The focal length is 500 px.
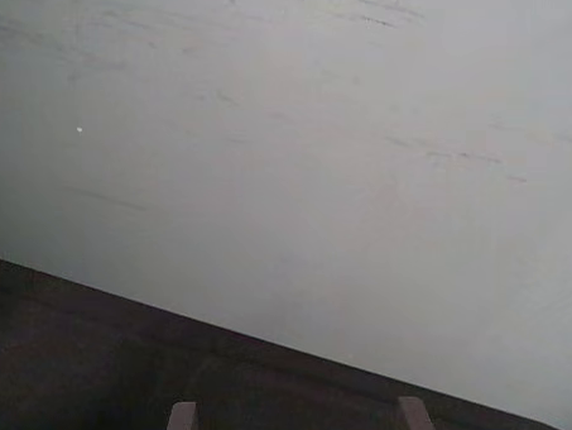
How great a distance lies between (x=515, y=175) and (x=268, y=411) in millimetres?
461

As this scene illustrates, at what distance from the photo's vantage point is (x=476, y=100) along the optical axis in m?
0.611

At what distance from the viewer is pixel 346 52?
61.0 cm

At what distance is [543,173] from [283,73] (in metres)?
0.346

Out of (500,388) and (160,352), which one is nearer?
(160,352)

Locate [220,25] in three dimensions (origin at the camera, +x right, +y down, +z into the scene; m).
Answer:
(-0.081, -0.233, 0.617)

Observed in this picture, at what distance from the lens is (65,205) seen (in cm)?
72.5

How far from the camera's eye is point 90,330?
361 mm

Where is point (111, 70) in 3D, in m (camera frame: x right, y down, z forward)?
(-0.230, -0.190, 0.650)

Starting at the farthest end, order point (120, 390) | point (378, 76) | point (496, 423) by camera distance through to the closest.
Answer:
point (378, 76) → point (496, 423) → point (120, 390)

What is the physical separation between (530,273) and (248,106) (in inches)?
17.19

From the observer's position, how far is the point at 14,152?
0.706m

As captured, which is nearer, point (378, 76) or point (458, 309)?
point (378, 76)

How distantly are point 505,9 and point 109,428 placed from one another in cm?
57.8

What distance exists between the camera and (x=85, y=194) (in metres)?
0.715

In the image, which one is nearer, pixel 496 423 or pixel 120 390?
pixel 120 390

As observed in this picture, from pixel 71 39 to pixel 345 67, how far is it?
14.06 inches

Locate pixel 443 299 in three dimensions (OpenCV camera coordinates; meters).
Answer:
(0.221, 0.118, 0.704)

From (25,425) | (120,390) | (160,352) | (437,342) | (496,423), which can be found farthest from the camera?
(437,342)

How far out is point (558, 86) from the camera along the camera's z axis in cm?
59.5

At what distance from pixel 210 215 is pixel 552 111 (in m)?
0.451

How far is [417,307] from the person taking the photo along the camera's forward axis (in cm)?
71.4

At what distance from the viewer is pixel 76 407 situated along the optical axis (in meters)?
0.292
